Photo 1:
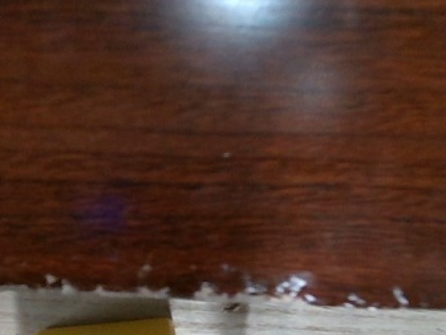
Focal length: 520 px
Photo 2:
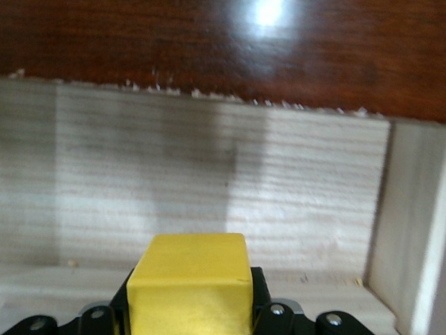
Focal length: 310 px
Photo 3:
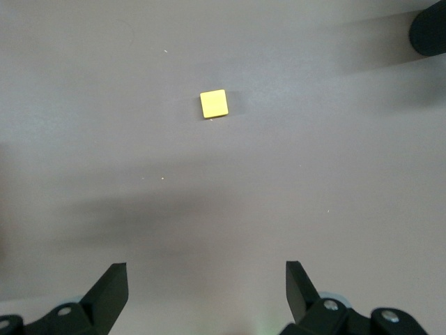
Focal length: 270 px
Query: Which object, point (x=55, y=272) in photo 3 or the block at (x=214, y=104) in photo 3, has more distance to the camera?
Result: Point (x=55, y=272) in photo 3.
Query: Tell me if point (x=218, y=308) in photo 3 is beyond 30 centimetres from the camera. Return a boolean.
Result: True
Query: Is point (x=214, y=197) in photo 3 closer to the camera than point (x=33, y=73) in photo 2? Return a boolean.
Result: False
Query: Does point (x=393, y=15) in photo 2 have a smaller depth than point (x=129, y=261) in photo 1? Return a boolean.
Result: False
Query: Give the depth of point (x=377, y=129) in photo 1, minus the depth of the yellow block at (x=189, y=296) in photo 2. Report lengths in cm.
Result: -2.7 centimetres.
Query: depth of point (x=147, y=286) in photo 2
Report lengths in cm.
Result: Approx. 12.0 centimetres.
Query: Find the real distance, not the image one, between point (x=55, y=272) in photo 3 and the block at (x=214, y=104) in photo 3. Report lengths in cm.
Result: Approx. 56.7 centimetres.
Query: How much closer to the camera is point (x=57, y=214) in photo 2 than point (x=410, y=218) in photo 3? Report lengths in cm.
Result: 41.7 centimetres.
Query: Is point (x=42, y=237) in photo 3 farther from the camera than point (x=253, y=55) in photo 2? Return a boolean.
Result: True
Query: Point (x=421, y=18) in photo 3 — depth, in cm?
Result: Approx. 52.9 centimetres.
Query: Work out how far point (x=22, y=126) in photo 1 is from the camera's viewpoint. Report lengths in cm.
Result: Approx. 8.5 centimetres.
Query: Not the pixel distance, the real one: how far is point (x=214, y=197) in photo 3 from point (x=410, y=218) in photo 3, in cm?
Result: Approx. 46.2 centimetres.
